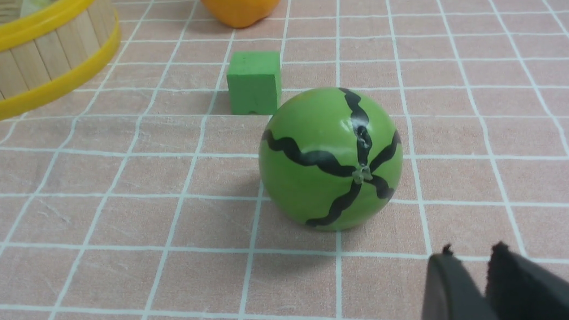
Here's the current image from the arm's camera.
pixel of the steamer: (x=17, y=58)
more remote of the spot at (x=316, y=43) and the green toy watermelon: the spot at (x=316, y=43)
